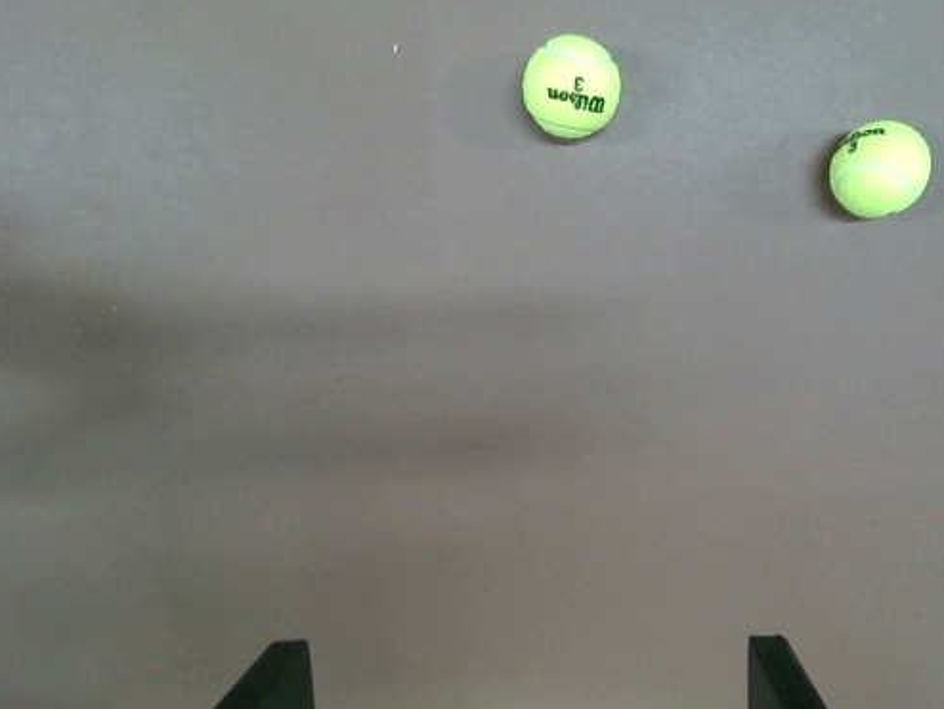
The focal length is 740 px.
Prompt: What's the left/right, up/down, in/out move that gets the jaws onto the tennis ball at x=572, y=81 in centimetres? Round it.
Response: right: 1, then up: 22, then forward: 36

